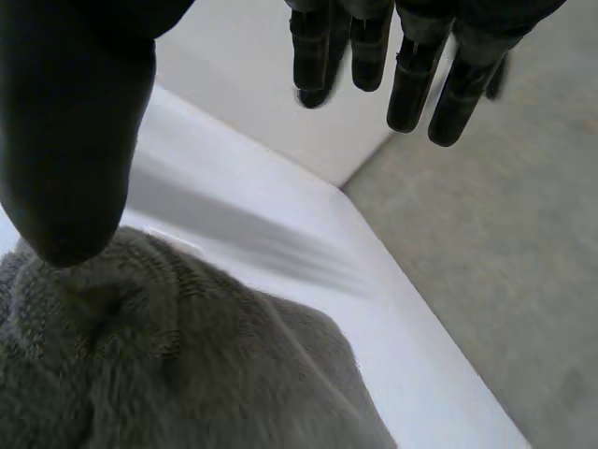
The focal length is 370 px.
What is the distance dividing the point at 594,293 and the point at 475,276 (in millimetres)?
172

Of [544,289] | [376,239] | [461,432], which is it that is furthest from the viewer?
[376,239]

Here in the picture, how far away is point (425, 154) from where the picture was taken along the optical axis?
0.813 meters

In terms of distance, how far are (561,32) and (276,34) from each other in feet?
1.760

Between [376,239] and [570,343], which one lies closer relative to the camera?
[570,343]

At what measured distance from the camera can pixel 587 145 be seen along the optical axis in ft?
1.980

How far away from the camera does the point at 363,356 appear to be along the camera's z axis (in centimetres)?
41.1

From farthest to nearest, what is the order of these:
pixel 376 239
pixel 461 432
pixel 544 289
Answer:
pixel 376 239, pixel 544 289, pixel 461 432

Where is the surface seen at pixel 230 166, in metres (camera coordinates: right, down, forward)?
(-0.099, -0.082, 0.557)

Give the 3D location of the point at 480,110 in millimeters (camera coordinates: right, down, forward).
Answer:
(378, -226, 748)

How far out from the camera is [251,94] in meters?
0.680

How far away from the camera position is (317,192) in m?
0.768

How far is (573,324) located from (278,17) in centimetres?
66.8

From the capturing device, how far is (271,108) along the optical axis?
2.340 ft

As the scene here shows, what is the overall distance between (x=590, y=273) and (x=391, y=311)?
12.15 inches

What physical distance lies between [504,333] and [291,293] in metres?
0.419

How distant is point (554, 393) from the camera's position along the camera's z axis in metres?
0.541

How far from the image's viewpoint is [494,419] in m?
0.526

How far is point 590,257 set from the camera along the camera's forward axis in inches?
22.00

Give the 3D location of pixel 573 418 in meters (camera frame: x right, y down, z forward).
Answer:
(0.395, 0.281, 0.520)

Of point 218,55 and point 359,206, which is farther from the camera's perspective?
point 359,206

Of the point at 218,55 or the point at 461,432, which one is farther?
the point at 218,55

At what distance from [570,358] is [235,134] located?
2.152 ft
